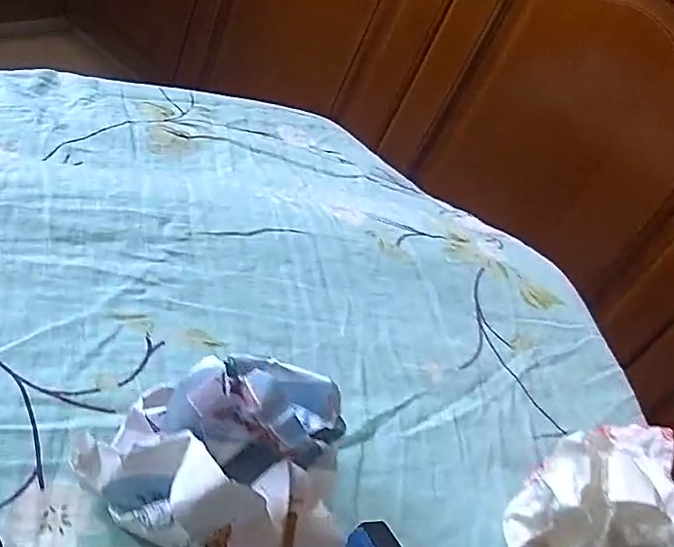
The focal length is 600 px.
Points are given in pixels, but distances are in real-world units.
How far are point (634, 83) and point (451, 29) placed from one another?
24.8cm

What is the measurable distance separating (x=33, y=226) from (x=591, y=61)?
25.56 inches

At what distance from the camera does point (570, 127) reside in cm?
68.4

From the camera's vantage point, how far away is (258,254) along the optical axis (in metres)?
0.247

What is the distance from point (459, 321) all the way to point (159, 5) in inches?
41.05

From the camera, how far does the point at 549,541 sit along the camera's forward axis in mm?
181

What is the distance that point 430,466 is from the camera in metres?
0.210

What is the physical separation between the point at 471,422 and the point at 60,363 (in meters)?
0.159

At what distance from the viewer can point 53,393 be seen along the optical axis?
16.2 centimetres

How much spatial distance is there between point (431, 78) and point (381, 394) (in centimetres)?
65.2

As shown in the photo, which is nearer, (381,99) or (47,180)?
(47,180)

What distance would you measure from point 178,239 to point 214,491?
5.43 inches

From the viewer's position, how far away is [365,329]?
0.805 feet

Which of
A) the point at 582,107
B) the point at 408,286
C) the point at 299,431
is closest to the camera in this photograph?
the point at 299,431

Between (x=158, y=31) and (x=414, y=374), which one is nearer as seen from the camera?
(x=414, y=374)

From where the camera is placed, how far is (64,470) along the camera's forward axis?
14.7 cm

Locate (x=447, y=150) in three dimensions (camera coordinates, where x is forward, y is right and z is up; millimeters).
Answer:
(806, 156, 169)

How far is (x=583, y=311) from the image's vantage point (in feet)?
1.089

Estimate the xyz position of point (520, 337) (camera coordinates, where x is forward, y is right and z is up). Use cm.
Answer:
(29.1, 9.3, -2.8)

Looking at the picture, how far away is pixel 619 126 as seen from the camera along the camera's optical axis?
2.100 feet

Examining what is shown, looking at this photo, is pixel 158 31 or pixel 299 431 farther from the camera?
pixel 158 31

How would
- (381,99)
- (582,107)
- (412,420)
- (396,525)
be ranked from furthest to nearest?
(381,99)
(582,107)
(412,420)
(396,525)

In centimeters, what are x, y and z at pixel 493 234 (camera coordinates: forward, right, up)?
(38.1, 10.2, 2.7)
